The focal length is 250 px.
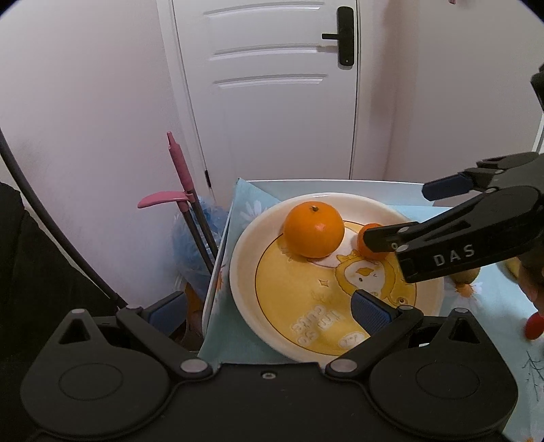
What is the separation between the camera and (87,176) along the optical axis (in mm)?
541

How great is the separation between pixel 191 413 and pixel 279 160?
4.139 feet

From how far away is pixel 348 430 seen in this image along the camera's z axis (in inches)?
1.52

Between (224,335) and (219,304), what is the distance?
0.027 meters

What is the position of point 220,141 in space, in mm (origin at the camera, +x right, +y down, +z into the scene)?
(-241, -457, 1175)

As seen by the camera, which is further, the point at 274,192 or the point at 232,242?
the point at 274,192

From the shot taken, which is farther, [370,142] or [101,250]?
[370,142]

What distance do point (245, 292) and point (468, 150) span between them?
2.270 ft

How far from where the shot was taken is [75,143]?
18.74 inches

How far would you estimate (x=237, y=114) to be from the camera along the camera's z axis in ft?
3.513

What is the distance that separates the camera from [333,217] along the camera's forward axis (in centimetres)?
23.8

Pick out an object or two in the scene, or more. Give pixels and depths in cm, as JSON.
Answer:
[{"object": "cloth-covered table", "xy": [238, 337], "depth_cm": 20.1}, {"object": "plate", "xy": [245, 258], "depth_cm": 23.9}, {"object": "large orange", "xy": [313, 230], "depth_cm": 23.1}, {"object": "white door", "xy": [272, 102], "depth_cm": 102.1}]

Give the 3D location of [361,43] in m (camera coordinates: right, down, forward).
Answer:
(0.380, -0.794, 0.774)

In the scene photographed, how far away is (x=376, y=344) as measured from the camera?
6.6cm

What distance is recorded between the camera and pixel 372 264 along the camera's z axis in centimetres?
24.8

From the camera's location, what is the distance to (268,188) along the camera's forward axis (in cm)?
31.3

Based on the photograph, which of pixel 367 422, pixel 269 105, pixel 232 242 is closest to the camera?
pixel 367 422

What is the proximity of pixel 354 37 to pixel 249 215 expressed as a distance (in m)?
1.001
